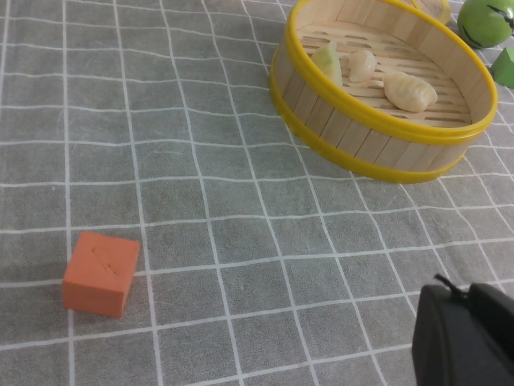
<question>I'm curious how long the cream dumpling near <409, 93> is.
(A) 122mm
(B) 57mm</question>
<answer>(B)</answer>
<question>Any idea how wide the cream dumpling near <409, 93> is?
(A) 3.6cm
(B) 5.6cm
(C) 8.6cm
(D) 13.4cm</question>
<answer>(A)</answer>
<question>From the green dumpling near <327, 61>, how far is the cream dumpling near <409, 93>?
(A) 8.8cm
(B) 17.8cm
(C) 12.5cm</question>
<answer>(A)</answer>
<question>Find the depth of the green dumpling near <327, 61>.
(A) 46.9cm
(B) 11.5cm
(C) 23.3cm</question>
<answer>(A)</answer>
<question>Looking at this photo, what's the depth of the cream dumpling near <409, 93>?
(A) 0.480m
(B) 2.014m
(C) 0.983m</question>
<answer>(A)</answer>
